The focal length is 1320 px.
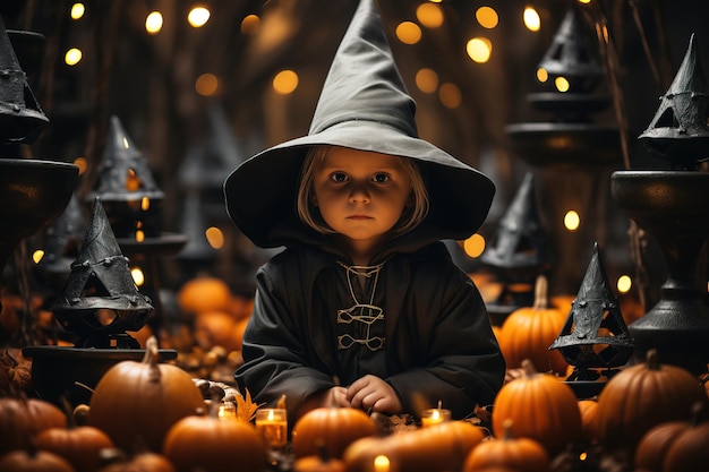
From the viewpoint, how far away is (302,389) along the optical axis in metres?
4.09

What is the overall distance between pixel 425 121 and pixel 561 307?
6968 millimetres

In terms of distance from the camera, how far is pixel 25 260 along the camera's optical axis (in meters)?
5.06

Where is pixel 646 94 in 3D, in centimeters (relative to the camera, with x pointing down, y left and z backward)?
(-95, -195, -886)

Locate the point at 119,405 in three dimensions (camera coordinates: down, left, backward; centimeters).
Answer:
(46, 64, -360)

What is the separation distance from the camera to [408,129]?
4.50 m

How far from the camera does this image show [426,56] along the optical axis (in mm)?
8727

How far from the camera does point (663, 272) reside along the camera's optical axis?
8.02 m

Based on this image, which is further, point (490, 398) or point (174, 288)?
point (174, 288)

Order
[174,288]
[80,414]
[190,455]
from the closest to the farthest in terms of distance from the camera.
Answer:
[190,455] → [80,414] → [174,288]

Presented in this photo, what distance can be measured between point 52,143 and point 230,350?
3111mm

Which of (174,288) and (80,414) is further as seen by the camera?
(174,288)

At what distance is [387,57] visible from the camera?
4656 millimetres

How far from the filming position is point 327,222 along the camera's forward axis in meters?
4.43

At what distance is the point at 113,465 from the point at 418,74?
680 cm

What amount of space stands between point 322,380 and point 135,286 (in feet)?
2.29

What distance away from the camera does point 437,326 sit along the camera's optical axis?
4.37 meters

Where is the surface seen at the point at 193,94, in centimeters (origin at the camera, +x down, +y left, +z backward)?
(-94, 108, -882)

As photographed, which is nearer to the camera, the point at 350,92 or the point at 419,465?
the point at 419,465

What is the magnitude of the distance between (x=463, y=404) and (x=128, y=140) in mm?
2177

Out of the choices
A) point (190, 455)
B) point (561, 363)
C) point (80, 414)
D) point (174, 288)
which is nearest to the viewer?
point (190, 455)

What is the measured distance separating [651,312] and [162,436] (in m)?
1.76

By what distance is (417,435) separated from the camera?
3.36 m
